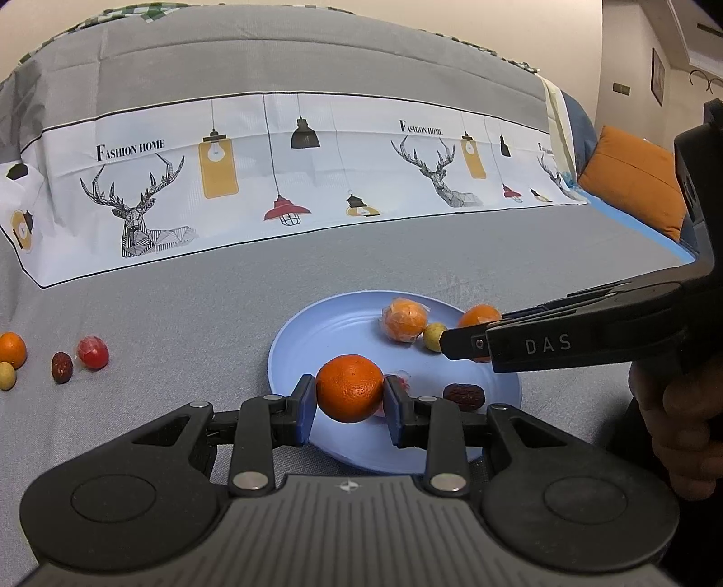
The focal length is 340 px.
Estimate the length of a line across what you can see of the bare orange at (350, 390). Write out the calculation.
Physical size ≈ 3.3 cm
Edge pixels: (350, 354), (350, 423)
Size in the image = 423 − 354 = 69 px
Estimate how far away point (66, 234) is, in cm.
40.3
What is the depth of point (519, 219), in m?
0.680
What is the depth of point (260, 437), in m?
0.079
